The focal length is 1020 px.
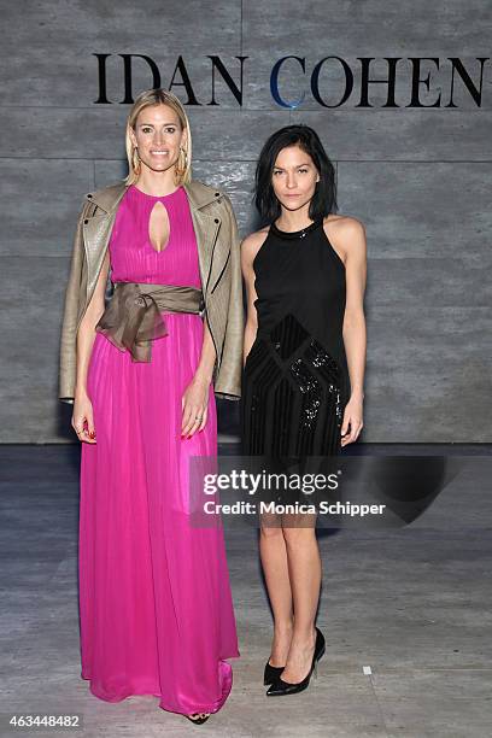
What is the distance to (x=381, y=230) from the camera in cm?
764

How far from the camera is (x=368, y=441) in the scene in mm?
7836

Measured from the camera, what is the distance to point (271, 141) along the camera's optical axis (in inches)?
127

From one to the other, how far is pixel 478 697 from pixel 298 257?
161cm

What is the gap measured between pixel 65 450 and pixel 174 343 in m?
4.57

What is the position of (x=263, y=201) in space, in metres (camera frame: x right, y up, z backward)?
(0.06, 0.55, -3.34)

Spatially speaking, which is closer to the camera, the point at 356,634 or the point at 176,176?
the point at 176,176

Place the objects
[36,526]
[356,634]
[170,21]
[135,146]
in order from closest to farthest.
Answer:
1. [135,146]
2. [356,634]
3. [36,526]
4. [170,21]

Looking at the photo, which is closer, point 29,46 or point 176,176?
point 176,176

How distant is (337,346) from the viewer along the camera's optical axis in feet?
10.8

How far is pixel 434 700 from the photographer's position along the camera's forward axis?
3422 millimetres

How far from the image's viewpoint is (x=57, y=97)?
748cm

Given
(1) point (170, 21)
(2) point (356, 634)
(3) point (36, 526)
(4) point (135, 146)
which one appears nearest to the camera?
(4) point (135, 146)

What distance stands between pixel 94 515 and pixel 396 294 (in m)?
4.78

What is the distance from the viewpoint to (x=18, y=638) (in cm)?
397

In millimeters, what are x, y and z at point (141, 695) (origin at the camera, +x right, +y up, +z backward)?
(-353, -1103, -3443)

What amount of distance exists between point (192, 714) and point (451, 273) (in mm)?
5127

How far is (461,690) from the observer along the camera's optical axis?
3.50m

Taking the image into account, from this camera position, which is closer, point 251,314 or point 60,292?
point 251,314

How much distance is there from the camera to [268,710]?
3328 millimetres

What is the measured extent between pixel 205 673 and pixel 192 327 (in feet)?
3.66

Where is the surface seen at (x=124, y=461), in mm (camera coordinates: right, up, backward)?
(-389, -296, -3271)

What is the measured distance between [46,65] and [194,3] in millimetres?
1175
